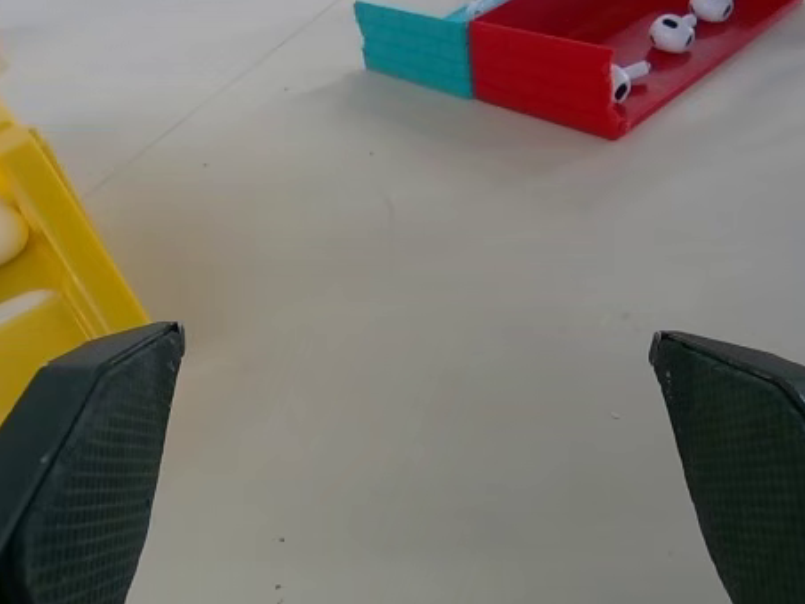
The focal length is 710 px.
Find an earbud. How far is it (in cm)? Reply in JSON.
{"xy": [672, 31], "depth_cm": 30.7}
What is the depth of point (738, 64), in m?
0.30
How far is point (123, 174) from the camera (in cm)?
35.7
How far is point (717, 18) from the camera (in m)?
0.32
